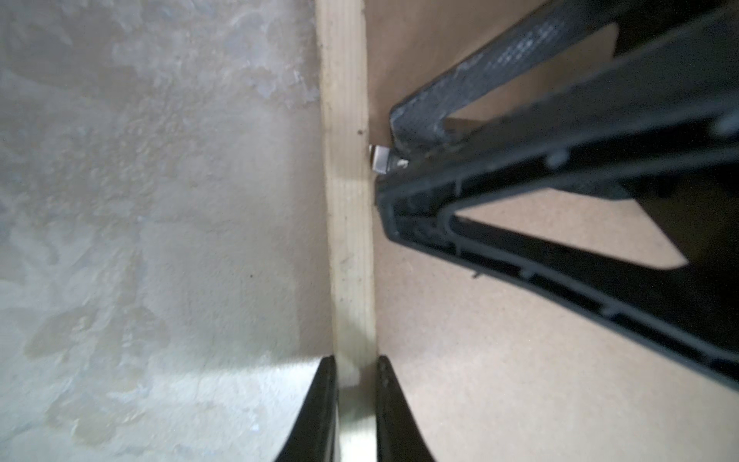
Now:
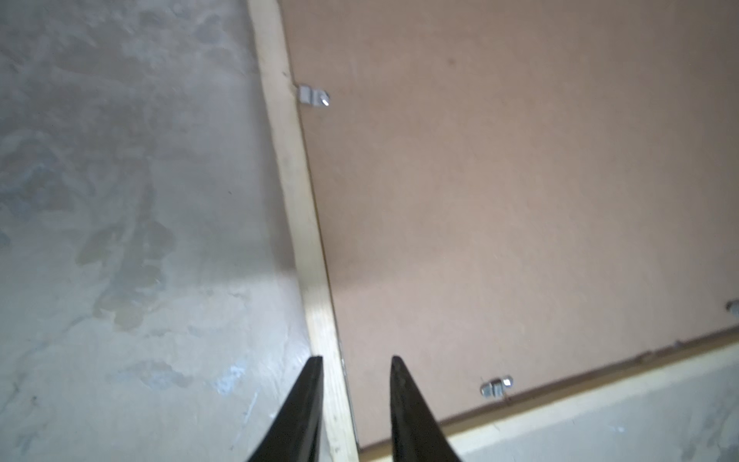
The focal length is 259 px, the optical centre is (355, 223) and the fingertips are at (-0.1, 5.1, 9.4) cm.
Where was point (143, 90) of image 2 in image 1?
[139, 119]
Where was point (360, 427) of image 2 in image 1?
out of view
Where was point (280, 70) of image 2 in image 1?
[353, 126]
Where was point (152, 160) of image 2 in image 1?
[144, 222]
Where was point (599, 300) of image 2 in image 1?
out of view
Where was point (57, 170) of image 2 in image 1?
[5, 224]
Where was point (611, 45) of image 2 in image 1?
out of view
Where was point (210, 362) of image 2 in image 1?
out of view
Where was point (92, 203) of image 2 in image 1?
[54, 274]
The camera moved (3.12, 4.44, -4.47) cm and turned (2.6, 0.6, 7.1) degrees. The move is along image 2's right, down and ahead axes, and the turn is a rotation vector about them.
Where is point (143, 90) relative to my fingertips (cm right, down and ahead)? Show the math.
Same point in image 1: (139, 119)
Lens distortion: small
Without the rotation = (139, 119) rotated by (-2.6, -0.6, -7.1) degrees = (127, 159)
Disparity in y = 159 - 90 = 69 px
Pixels from centre = 159 - 223 = -64 px
Depth = (focal length * move down - pixels from centre * move ahead) / disparity = (259 * 4.44 - (-64) * (-4.47)) / 69 = (1149.96 - 286.08) / 69 = 863.88 / 69 = 12.5 cm
Right of the camera ≈ -10.2 cm
Down from the camera ≈ -6.0 cm
Offset = (right, down, depth) - fingertips = (-10.2, -6.0, 12.5) - (-0.1, 5.1, 9.4) = (-10.1, -11.1, 3.1) cm
Between the fingers? no
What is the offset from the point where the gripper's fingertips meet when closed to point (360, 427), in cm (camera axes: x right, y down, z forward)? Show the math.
Same point in image 1: out of view, so can't triangulate
Depth ≈ 15.8 cm
Right of the camera ≈ 0.4 cm
Down from the camera ≈ 11.7 cm
Offset = (right, down, depth) - fingertips = (0.4, 11.7, 15.8) - (-0.1, 5.1, 9.4) = (0.5, 6.6, 6.4) cm
Between the fingers? no
